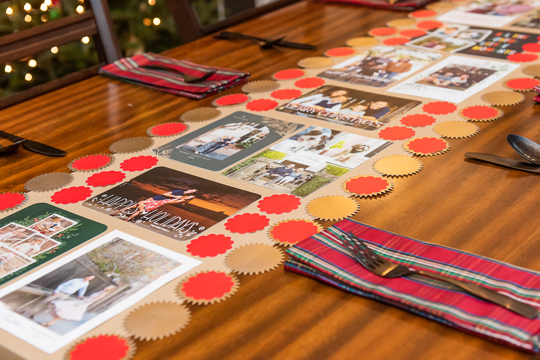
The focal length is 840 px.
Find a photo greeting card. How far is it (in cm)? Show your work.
Location: (171, 202)
Opposite edges: (84, 202), (259, 198)
Apparent size = √((259 − 84)² + (202 − 198)²) = 175 px
Actual size ≈ 19.9 cm
Depth = focal length × actual size ÷ apparent size = 840 × 19.9 ÷ 175 = 95.5 cm
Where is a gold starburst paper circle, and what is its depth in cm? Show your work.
Location: (157, 320)
Opposite edges: (123, 326), (190, 314)
Apparent size = √((190 − 123)² + (326 − 314)²) = 68 px
Actual size ≈ 6.4 cm
Depth = focal length × actual size ÷ apparent size = 840 × 6.4 ÷ 68 = 79.1 cm
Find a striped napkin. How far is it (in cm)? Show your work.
Location: (171, 75)
Opposite edges: (101, 67), (245, 81)
Apparent size = √((245 − 101)² + (81 − 67)²) = 145 px
Actual size ≈ 22.8 cm
Depth = focal length × actual size ÷ apparent size = 840 × 22.8 ÷ 145 = 132.1 cm
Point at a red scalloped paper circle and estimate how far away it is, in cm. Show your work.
Location: (208, 285)
Opposite edges: (182, 290), (233, 282)
Apparent size = √((233 − 182)² + (290 − 282)²) = 52 px
Actual size ≈ 5.1 cm
Depth = focal length × actual size ÷ apparent size = 840 × 5.1 ÷ 52 = 82.4 cm
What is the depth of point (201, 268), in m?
0.840
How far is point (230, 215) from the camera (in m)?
0.917
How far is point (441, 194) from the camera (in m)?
0.924
